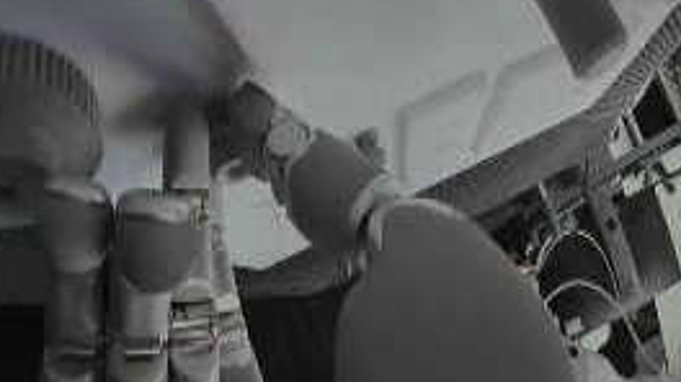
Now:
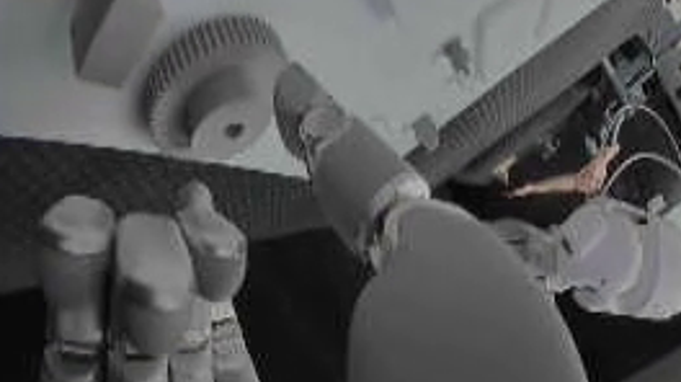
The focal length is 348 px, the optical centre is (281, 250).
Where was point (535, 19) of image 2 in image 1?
[474, 129]
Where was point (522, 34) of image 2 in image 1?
[456, 143]
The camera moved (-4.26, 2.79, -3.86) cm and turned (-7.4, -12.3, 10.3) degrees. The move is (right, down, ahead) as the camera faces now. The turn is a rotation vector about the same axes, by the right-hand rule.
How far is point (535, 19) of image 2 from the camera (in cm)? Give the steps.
In image 1: (474, 129)
Lens distortion: too large to triangulate
Depth ≈ 20.4 cm
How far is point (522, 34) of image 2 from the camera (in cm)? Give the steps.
In image 1: (456, 143)
Lens distortion: too large to triangulate
Depth ≈ 22.2 cm
